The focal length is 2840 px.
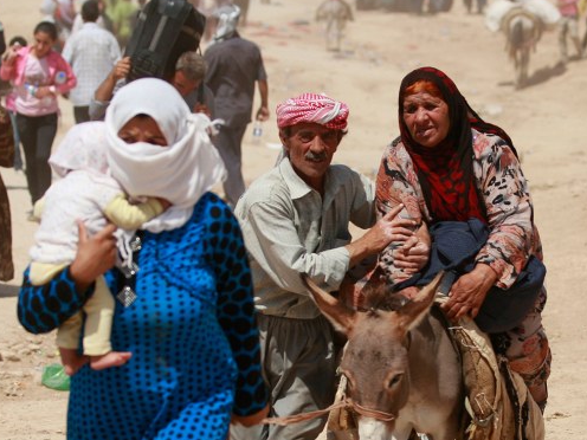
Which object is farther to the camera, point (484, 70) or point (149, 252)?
point (484, 70)

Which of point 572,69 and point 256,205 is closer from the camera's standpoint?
point 256,205

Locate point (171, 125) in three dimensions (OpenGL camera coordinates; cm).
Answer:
(-31, 24, -720)

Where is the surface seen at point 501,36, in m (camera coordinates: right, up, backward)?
(4.43, 3.93, -60.54)

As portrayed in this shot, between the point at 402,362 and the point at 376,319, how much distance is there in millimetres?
185

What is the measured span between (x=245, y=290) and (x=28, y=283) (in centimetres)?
71

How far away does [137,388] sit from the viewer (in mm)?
7341

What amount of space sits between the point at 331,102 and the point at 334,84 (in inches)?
1438

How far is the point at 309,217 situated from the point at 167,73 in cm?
762

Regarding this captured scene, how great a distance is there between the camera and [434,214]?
10.5 meters

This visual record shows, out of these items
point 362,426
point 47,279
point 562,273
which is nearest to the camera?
point 47,279

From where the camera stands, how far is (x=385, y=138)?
40.3m

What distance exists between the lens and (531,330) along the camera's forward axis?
35.9 feet

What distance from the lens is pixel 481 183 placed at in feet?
33.8

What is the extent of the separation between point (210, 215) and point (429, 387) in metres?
2.64

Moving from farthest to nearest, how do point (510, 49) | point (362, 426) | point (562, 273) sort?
point (510, 49) > point (562, 273) > point (362, 426)

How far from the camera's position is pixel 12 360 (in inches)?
713

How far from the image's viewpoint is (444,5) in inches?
2736

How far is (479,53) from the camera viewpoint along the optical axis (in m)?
57.3

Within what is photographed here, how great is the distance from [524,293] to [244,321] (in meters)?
2.69

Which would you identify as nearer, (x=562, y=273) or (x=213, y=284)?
(x=213, y=284)

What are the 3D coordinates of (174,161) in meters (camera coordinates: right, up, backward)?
(-0.30, 0.15, -7.17)

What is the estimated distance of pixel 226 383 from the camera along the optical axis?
300 inches
